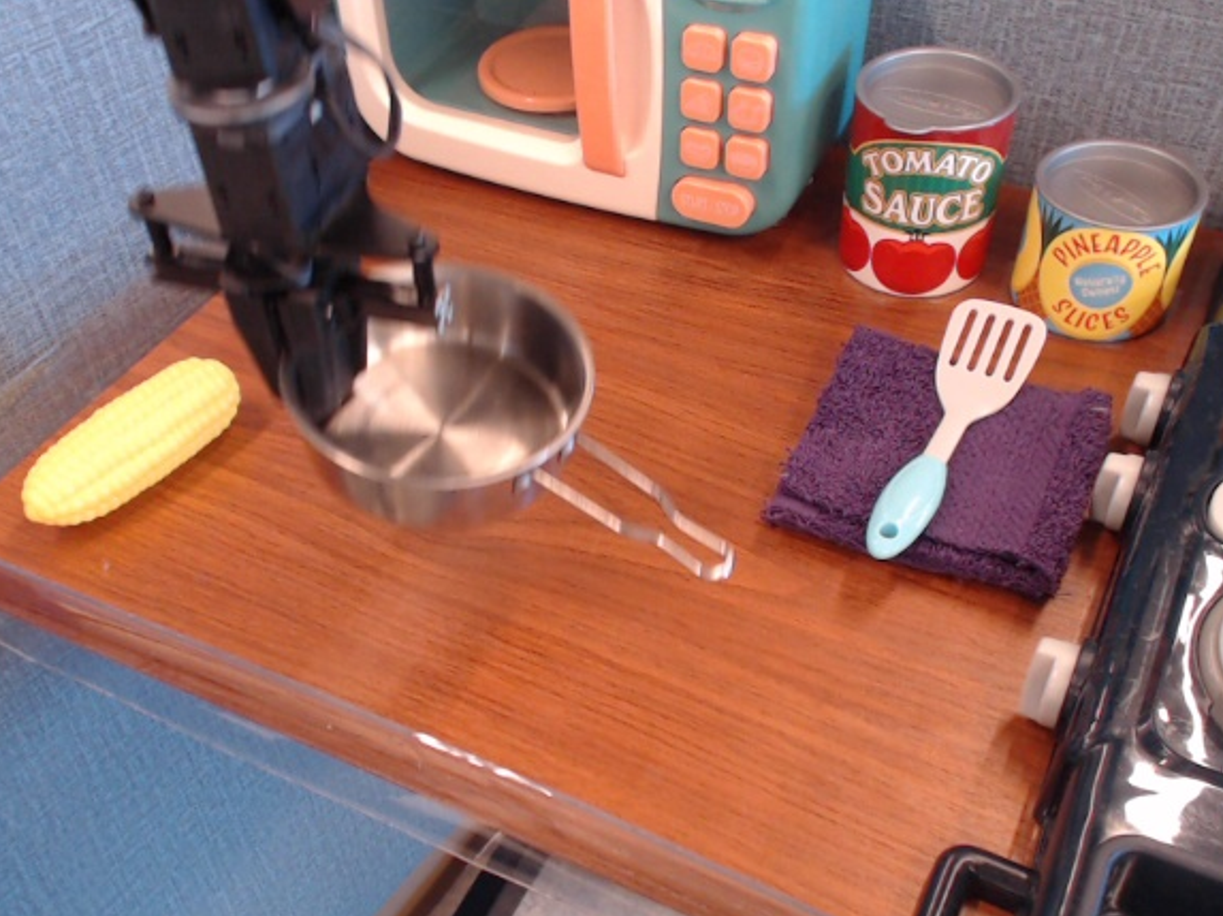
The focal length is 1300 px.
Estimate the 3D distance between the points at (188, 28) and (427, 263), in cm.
8.8
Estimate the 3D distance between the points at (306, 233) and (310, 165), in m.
0.019
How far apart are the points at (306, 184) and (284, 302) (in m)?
0.047
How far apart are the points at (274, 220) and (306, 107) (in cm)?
3.3
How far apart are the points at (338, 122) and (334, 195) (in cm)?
2.1
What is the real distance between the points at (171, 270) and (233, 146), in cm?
6.7
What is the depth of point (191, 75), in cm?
34.5
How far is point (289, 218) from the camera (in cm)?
37.2
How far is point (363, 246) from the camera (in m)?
0.375
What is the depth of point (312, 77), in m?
0.355
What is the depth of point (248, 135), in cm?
35.5
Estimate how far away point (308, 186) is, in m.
0.373
